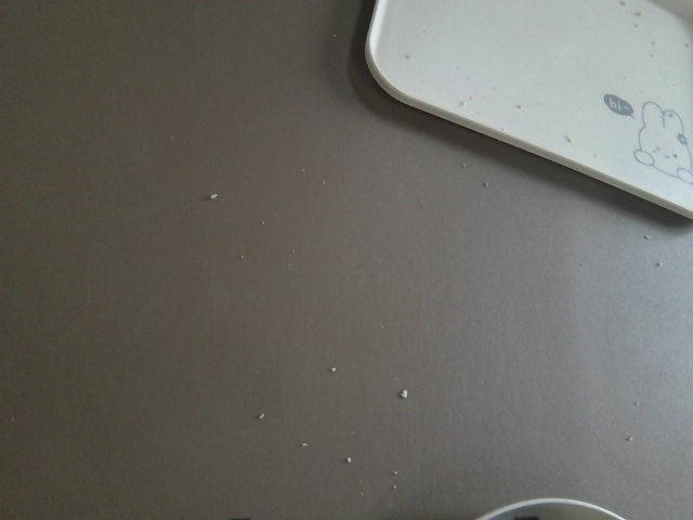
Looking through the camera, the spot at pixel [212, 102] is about 27.4 cm away.
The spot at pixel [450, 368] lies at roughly 27.4 cm from the camera.
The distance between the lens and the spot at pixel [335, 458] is 24.1 cm.
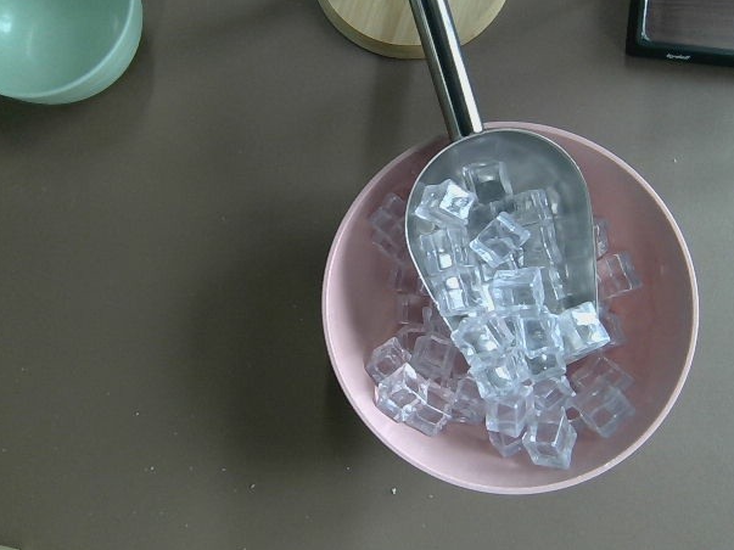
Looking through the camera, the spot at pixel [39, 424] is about 40.2 cm away.
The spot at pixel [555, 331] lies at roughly 29.9 cm from the camera.
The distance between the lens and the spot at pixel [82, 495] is 39.7 cm.
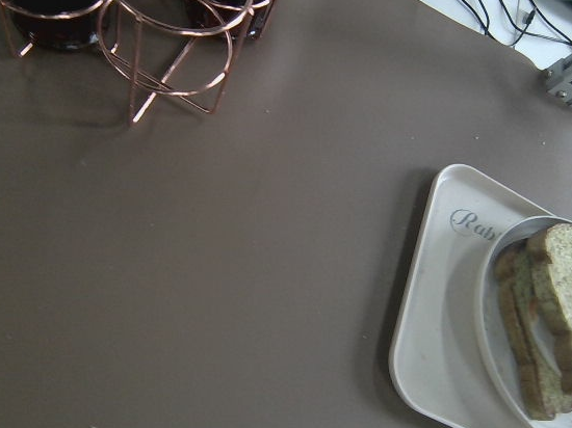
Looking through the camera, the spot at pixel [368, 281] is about 37.8 cm away.
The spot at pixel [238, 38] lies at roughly 36.0 cm from the camera.
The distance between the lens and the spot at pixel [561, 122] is 52.2 cm.
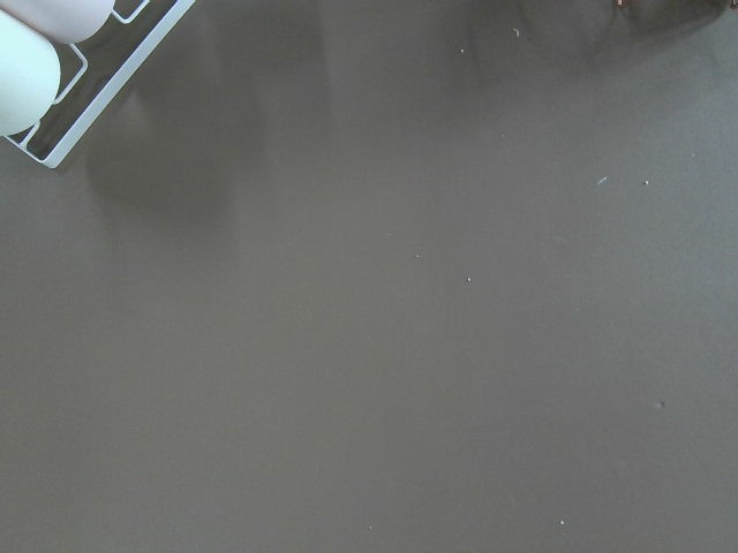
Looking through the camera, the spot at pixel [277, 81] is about 42.8 cm away.
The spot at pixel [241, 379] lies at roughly 39.4 cm from the camera.
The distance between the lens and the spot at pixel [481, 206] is 40.7 cm.
